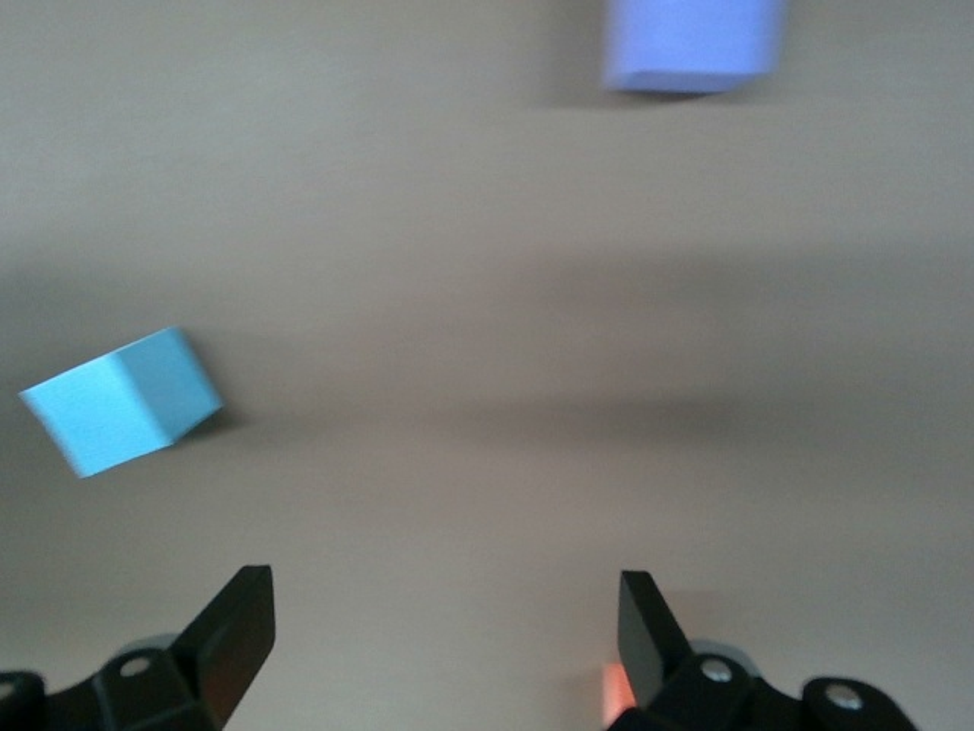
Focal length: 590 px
Q1. What is the blue block's position relative to the fingertips, in the tool frame, in inches?
A1. left 7.7 inches, then up 0.9 inches, then forward 6.7 inches

